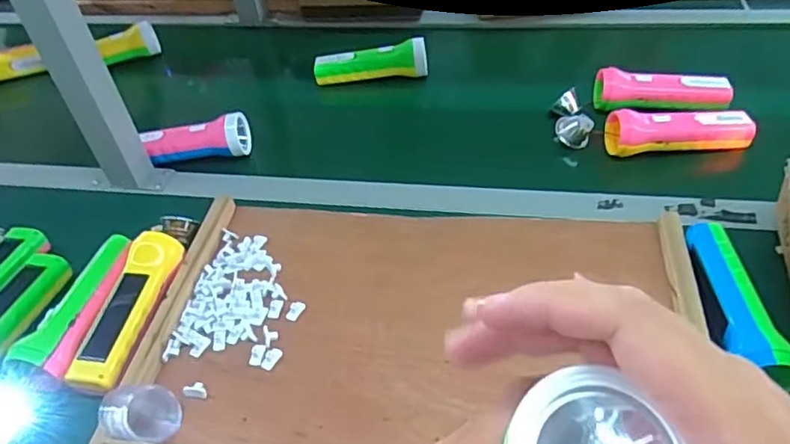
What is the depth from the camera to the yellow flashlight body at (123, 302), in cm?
54.3
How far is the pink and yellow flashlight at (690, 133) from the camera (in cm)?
67.7
